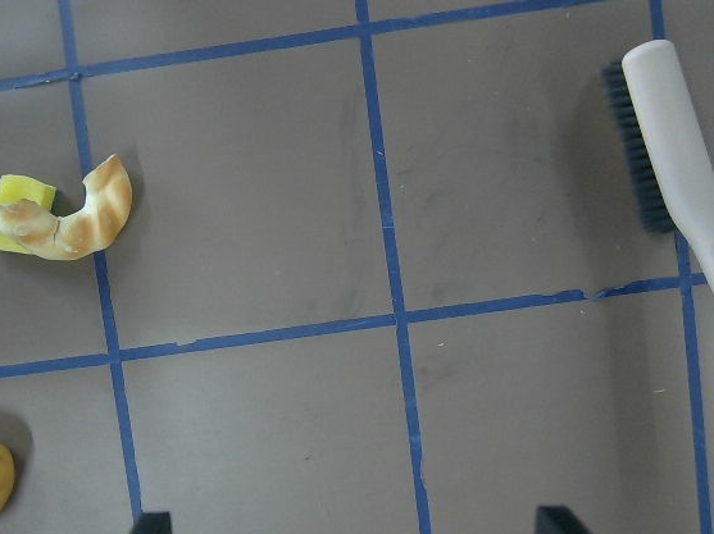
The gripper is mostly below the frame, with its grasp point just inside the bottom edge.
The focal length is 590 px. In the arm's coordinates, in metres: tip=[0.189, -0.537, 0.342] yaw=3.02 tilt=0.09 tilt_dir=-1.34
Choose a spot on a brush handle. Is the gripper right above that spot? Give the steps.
Brush handle: at (667, 118)
Where the gripper would land: (336, 373)
Gap right in the image ≈ 0.248 m
Gap up in the image ≈ 0.196 m
Image right, in the arm's axes = (cos(yaw), sin(yaw)) = (cos(3.02), sin(3.02)) = (-0.993, 0.121)
Image up, in the arm's axes = (-sin(yaw), cos(yaw)) = (-0.121, -0.993)
Move = gap right * image right + gap up * image up = 0.248 * (-0.993, 0.121) + 0.196 * (-0.121, -0.993) = (-0.270, -0.165) m
Target = tip + move = (0.189, -0.537) + (-0.270, -0.165) = (-0.081, -0.702) m
Distance to move = sqrt((-0.270)^2 + (-0.165)^2) = 0.316 m
Lined up (within 0.02 m)? 0.316 >= 0.02, so no
